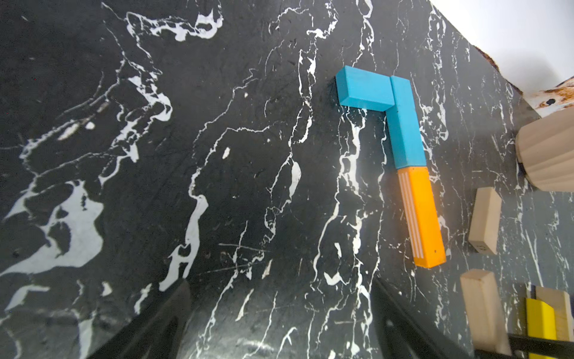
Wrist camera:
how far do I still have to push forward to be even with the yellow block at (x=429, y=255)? 6.9 centimetres
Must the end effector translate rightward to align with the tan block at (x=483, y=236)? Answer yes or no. yes
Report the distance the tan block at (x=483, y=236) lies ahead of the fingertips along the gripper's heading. 10.8 centimetres
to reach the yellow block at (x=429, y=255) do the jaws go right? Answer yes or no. yes
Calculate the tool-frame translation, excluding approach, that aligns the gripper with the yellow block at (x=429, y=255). 13.4 centimetres right, 5.5 centimetres down
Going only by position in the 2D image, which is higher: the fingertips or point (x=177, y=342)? the fingertips
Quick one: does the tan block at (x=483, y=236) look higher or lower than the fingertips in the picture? higher
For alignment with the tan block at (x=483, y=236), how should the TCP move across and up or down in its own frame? 22.6 centimetres right, 7.1 centimetres down
